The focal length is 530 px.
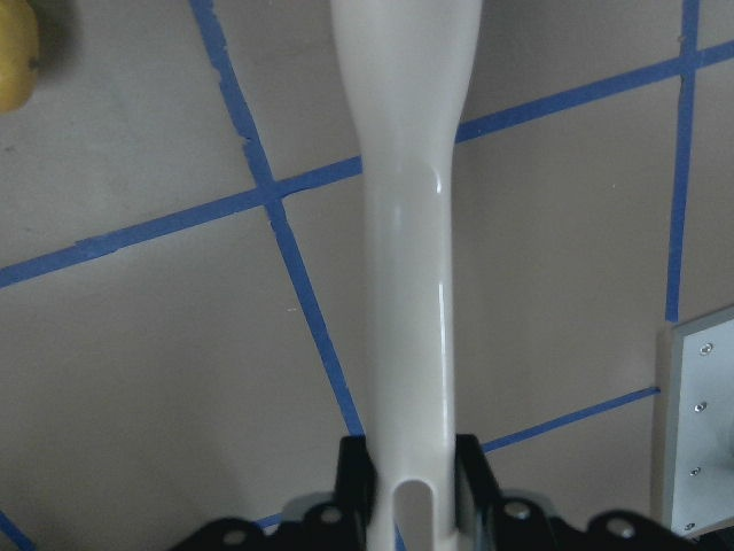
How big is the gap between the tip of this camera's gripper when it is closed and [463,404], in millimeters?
233

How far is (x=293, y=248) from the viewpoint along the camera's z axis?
0.980 feet

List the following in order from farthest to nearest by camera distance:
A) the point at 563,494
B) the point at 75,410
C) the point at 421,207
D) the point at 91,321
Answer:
the point at 563,494
the point at 75,410
the point at 91,321
the point at 421,207

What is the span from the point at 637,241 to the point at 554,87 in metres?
0.13

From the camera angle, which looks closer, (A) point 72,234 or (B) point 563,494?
(A) point 72,234

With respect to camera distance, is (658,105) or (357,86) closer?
(357,86)

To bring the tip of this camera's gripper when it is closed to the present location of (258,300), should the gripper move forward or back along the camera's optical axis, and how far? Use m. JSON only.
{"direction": "forward", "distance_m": 0.150}

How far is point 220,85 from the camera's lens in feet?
0.82

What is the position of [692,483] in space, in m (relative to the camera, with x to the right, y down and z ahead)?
(0.287, 0.191, 0.475)

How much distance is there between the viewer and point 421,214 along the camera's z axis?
0.464 feet

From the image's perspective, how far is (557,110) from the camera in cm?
29.4

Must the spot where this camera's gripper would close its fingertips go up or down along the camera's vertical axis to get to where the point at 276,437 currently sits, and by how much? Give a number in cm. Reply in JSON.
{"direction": "down", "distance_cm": 5.3}

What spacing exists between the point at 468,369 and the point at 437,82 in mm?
263

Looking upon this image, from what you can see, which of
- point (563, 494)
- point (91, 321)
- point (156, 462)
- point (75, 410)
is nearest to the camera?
point (91, 321)

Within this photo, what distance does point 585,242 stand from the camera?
0.34 meters

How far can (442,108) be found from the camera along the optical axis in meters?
0.14

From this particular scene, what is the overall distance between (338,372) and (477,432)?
4.99 inches

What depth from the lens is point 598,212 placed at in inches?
13.05

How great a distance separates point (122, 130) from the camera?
251mm

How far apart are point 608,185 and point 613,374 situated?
15.7 centimetres

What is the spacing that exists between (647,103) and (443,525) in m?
0.27

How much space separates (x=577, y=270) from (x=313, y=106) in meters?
0.20

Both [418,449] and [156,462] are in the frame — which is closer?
[418,449]

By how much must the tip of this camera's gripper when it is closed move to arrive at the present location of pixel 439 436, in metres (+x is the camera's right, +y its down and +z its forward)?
(0.007, -0.015, -0.014)

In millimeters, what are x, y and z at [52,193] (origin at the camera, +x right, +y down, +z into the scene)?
(-157, -38, 258)

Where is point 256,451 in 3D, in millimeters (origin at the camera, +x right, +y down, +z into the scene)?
(-80, 123, 362)

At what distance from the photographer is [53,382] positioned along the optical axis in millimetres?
306
